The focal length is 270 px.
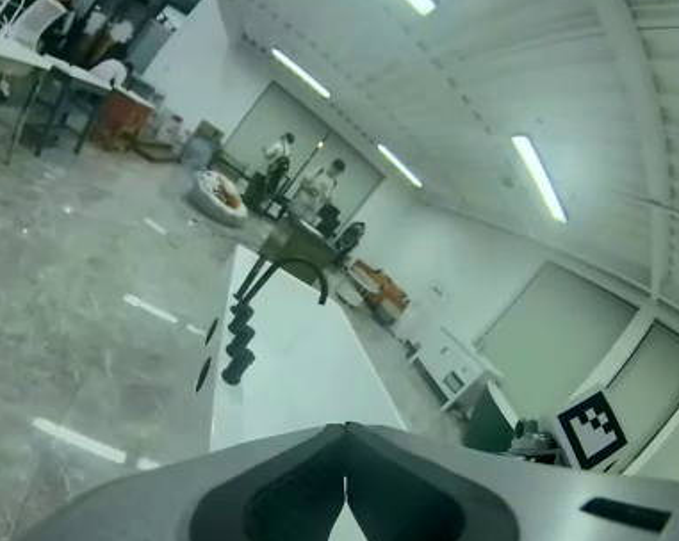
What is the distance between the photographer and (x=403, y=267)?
5681 mm

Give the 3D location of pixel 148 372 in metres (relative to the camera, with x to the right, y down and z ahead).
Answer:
(-0.837, 0.437, 0.984)

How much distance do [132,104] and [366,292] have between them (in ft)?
15.07

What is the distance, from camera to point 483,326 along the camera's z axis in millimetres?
3756

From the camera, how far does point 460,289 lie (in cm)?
442.0

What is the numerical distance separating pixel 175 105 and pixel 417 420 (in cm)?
691.5

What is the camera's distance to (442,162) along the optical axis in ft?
14.29

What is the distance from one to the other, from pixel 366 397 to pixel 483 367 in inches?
100.83

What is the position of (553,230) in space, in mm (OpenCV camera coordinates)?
(3030, -620, 3285)

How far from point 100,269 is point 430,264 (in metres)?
5.06

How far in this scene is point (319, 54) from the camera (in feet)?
11.89

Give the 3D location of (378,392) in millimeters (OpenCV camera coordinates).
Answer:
(170, 520, 1078)

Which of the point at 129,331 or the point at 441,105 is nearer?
the point at 129,331

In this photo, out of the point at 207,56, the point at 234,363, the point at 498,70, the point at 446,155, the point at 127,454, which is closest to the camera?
the point at 234,363

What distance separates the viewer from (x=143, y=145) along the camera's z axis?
3.61m

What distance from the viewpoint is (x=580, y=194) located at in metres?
2.33

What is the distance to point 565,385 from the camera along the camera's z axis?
8.336 ft

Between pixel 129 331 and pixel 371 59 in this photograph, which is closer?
pixel 129 331

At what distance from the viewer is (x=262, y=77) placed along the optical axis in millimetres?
5107

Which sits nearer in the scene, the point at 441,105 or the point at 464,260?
the point at 441,105

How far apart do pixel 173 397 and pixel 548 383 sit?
12.586 feet

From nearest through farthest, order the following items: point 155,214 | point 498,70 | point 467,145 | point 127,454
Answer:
point 127,454
point 498,70
point 155,214
point 467,145

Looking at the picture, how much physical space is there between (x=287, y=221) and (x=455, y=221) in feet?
12.80
